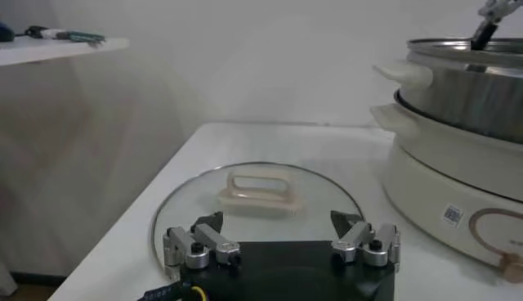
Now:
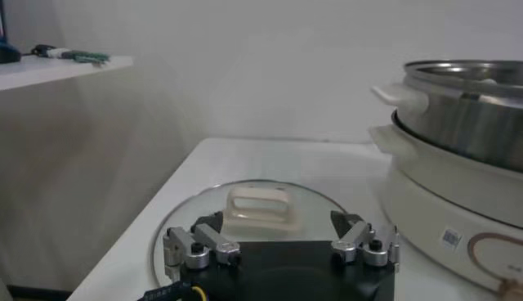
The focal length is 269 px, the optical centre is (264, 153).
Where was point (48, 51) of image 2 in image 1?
[42, 32]
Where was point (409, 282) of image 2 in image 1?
[409, 259]
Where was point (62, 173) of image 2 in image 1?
[61, 160]
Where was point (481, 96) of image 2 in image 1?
[488, 68]
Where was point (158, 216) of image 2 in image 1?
[157, 197]
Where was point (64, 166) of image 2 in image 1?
[63, 152]
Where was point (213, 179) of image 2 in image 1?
[214, 162]
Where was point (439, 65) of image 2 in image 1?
[443, 43]
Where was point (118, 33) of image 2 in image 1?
[114, 15]
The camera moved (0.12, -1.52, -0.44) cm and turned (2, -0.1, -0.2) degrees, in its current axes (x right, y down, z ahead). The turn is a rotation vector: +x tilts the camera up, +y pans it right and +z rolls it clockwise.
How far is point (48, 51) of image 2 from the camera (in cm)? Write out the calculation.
In image 1: (42, 32)
Lens distortion: small
Without the rotation = (42, 32) rotated by (-2, 0.1, 0.2) degrees = (46, 43)
Shift in y = 43 - 51 = -8 px, too small to triangulate
Depth ≈ 51.8 cm
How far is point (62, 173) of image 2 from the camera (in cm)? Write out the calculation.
In image 1: (61, 160)
Lens distortion: small
Without the rotation = (61, 160) rotated by (-2, 0.1, 0.2) degrees = (61, 169)
Shift in y = 169 - 173 = -4 px, too small to triangulate
Depth ≈ 82.3 cm
